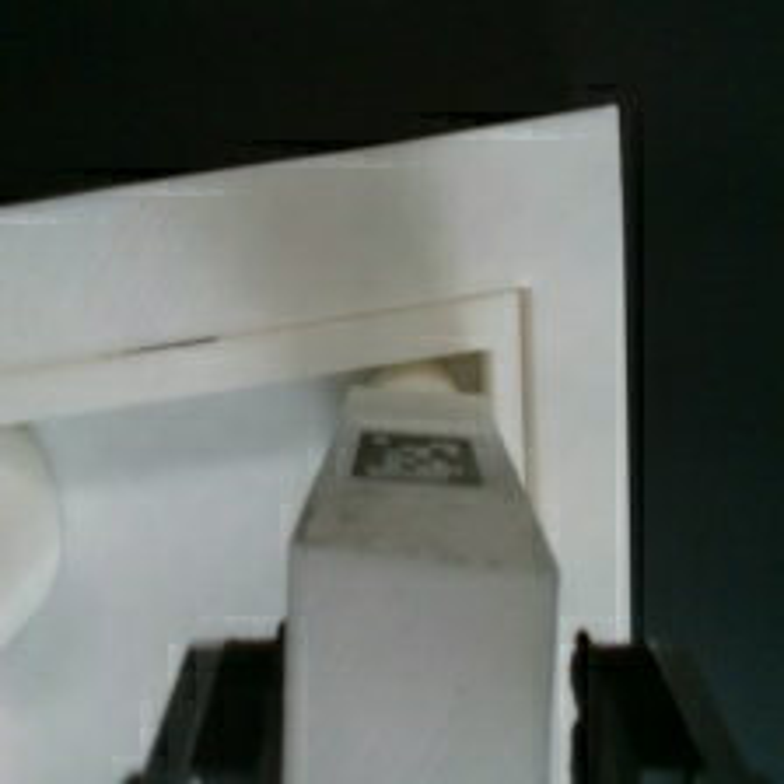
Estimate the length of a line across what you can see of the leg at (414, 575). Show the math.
Actual size ≈ 2.9 cm
Edge pixels: (288, 575), (554, 575)
Size in the image = 554 − 288 = 266 px
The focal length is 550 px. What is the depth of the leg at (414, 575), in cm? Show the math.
Distance = focal length × actual size / size in the image = 550 × 2.9 / 266 = 6.0 cm
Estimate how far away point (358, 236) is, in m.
0.12
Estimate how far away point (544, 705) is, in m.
0.07
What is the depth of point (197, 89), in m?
0.14
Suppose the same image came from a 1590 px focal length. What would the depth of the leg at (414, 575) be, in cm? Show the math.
Distance = focal length × actual size / size in the image = 1590 × 2.9 / 266 = 17.3 cm
